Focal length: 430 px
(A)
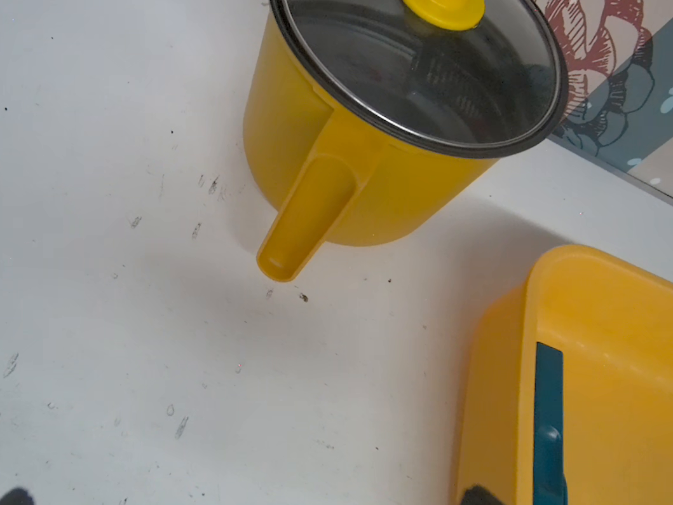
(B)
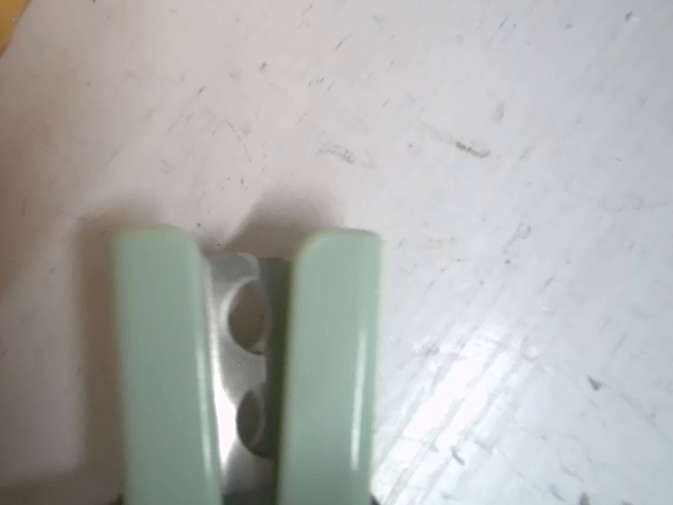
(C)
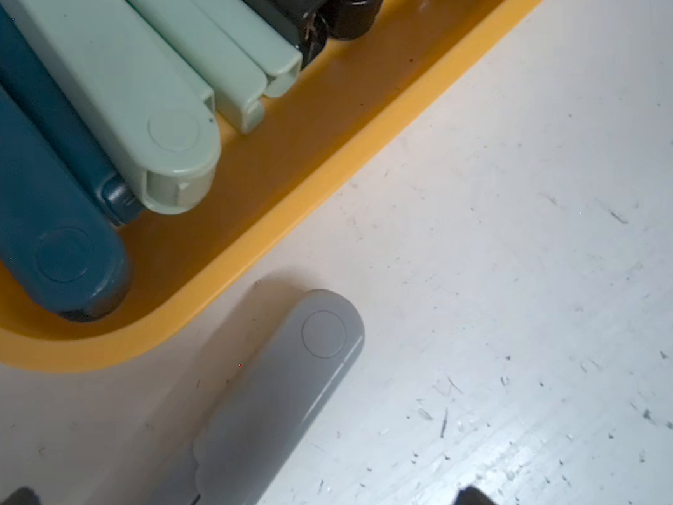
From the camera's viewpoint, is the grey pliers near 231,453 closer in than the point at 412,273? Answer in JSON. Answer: {"result": true}
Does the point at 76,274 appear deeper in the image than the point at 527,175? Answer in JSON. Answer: {"result": false}
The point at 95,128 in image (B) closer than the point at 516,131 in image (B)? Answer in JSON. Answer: {"result": true}
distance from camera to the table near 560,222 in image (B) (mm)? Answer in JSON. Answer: {"result_mm": 114}
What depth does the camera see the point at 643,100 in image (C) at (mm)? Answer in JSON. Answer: {"result_mm": 244}
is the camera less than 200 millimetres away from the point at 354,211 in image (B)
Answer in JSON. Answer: {"result": true}
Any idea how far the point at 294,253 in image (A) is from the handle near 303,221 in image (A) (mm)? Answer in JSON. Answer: {"result_mm": 24}
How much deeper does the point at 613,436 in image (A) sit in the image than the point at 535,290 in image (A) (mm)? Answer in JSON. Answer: {"result_mm": 69}
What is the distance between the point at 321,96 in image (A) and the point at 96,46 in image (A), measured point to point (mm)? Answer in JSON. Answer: {"result_mm": 221}
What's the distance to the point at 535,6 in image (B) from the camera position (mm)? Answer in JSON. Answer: {"result_mm": 116}
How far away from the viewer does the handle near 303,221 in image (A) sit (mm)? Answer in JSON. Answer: {"result_mm": 222}
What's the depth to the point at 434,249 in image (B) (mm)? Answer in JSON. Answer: {"result_mm": 107}
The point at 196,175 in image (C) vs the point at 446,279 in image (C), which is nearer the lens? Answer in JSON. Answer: {"result": "point at 196,175 in image (C)"}
